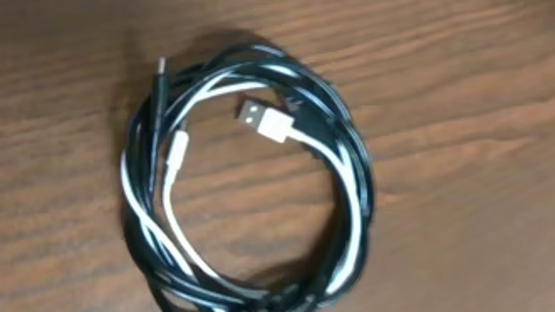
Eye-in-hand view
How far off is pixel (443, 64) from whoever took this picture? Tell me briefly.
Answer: It's roughly 33.0 centimeters from the lens.
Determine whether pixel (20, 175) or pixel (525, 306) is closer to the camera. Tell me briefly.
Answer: The closer one is pixel (20, 175).
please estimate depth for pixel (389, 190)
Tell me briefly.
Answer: Roughly 30.4 centimeters from the viewpoint.
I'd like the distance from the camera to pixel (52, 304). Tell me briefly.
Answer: Roughly 24.5 centimeters from the viewpoint.
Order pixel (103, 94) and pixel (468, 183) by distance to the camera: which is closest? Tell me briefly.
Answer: Pretty sure it's pixel (103, 94).
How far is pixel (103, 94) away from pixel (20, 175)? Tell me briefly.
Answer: About 5.2 centimeters, straight-line.
